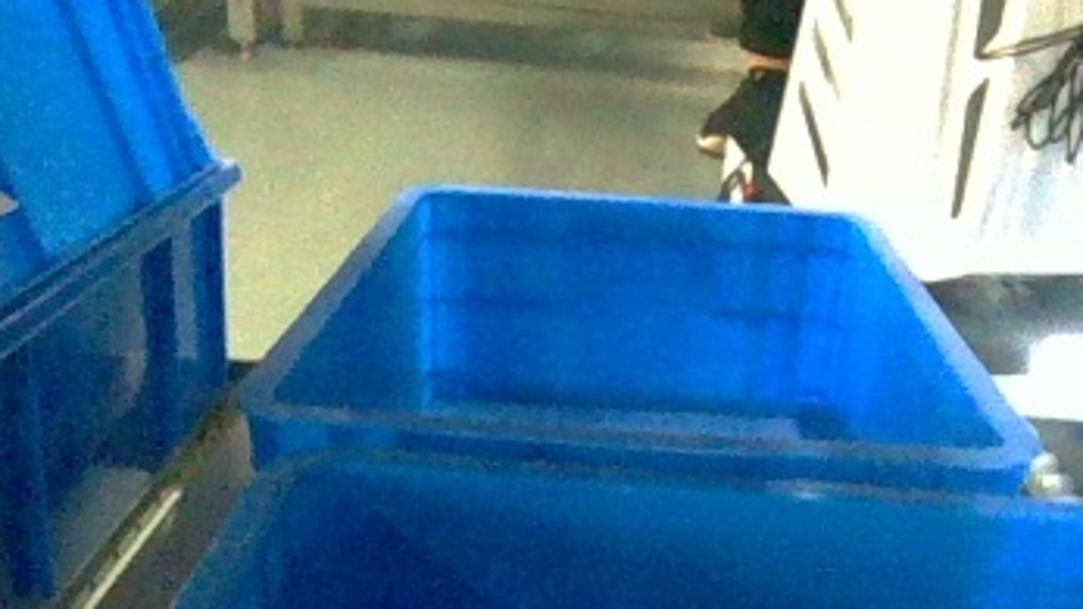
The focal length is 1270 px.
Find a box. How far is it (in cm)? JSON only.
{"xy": [550, 329], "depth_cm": 89.4}
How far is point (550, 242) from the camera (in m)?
0.87
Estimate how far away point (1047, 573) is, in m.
0.46
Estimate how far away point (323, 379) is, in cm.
59.3
